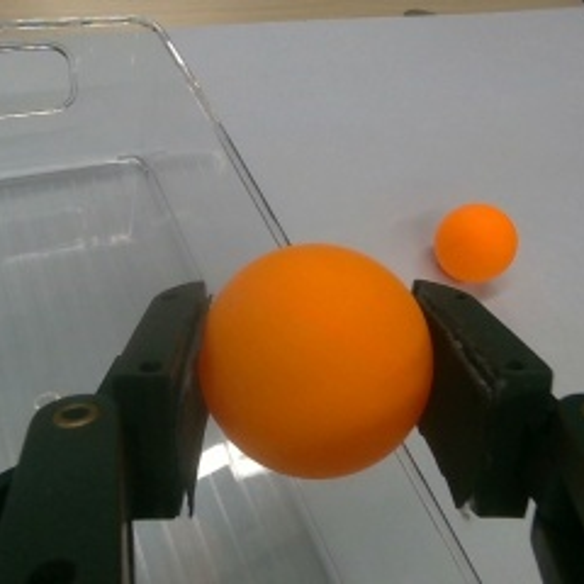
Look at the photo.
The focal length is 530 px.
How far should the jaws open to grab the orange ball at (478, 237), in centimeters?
Around 3.9cm
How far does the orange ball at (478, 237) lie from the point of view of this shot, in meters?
Around 0.255m
